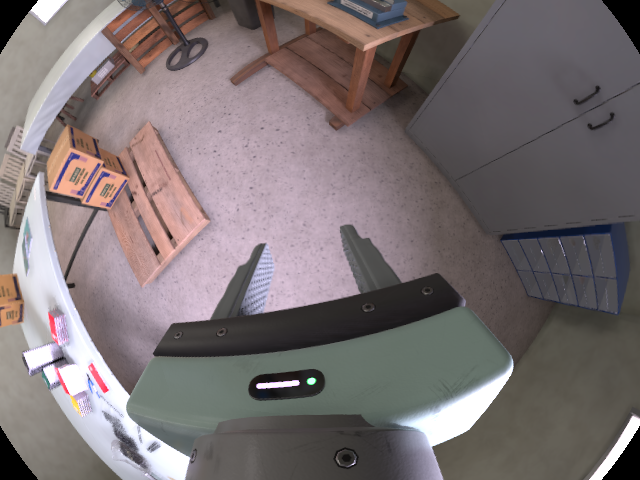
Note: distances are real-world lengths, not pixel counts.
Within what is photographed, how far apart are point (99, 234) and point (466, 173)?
2716 mm

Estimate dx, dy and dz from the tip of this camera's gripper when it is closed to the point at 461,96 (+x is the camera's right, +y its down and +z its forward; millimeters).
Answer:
(632, -635, 510)

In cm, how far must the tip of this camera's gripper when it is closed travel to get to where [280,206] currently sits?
108.7

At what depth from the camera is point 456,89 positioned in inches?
27.07

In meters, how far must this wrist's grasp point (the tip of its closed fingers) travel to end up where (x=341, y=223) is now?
1.058

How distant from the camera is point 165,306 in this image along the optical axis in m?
1.206

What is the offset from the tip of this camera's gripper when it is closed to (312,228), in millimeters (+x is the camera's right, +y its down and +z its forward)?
(-30, -70, 1044)

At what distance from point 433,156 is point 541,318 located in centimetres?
178.6

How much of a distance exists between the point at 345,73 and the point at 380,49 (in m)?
0.460

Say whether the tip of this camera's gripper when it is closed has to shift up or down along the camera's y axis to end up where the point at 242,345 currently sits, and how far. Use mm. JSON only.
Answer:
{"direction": "down", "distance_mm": 27}

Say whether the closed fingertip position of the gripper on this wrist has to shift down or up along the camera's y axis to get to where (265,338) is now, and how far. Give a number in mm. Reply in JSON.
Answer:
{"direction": "down", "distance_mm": 24}

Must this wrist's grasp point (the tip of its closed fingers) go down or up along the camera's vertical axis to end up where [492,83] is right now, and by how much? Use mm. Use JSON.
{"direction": "up", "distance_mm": 602}

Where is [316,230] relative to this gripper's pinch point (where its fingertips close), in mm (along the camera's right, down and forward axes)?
(-8, -58, 1044)

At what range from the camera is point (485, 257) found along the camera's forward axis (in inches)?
48.28

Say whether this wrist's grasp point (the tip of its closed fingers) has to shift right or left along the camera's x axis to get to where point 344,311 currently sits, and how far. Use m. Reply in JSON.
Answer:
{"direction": "right", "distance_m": 0.019}

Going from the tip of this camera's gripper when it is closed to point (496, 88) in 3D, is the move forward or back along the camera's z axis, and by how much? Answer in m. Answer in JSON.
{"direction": "forward", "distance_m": 0.332}

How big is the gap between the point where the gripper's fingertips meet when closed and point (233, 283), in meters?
0.076

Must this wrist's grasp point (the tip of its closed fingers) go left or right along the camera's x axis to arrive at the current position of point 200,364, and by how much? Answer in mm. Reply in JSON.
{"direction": "left", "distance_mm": 24}

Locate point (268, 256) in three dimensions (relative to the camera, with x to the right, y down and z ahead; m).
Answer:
(-0.041, 0.013, 0.174)

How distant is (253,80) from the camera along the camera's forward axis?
49.95 inches
